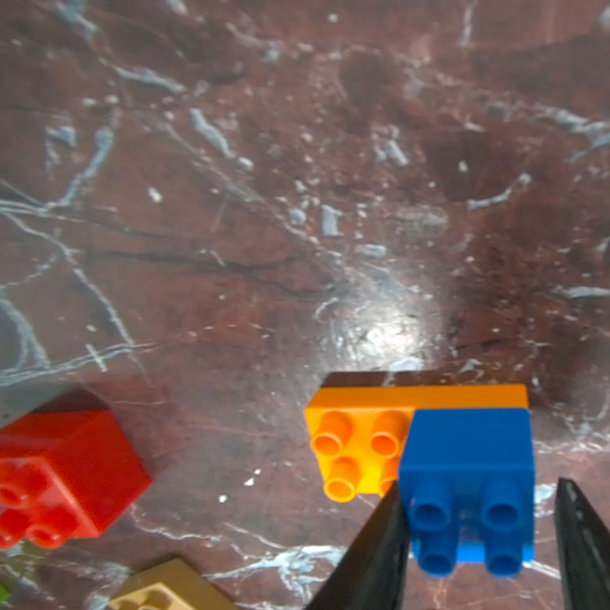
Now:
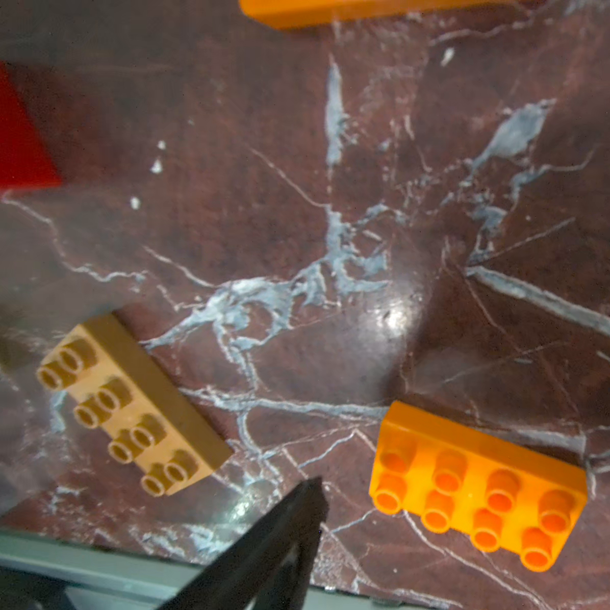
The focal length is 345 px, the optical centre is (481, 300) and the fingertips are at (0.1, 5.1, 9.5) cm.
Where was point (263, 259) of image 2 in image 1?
[333, 537]
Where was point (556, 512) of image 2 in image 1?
out of view
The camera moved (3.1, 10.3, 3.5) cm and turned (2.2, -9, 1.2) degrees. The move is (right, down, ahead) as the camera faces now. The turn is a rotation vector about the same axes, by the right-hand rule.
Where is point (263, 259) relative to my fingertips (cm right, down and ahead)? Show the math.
Match in image 1: (333, 537)
Lens distortion: small, but non-square pixels can throw off triangulation
Depth ≈ 10.2 cm
Right of the camera = (x − centre x) × depth / focal length = (263 − 481) × 10.2 / 345 = -6.4 cm
Down from the camera = (y − centre y) × depth / focal length = (259 − 300) × 10.2 / 345 = -1.2 cm
Offset = (right, down, depth) − fingertips = (-6.4, -1.2, 10.2) − (0.1, 5.1, 9.5) = (-6.5, -6.3, 0.7) cm
Is that point where the fingertips would close? no
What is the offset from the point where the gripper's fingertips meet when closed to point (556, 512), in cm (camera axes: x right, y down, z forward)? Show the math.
Match in image 1: out of view, so can't triangulate
Depth ≈ 9.9 cm
Right of the camera ≈ 2.1 cm
Down from the camera ≈ 5.7 cm
Offset = (right, down, depth) − fingertips = (2.1, 5.7, 9.9) − (0.1, 5.1, 9.5) = (2.0, 0.6, 0.4) cm
Is that point where the fingertips would close? maybe
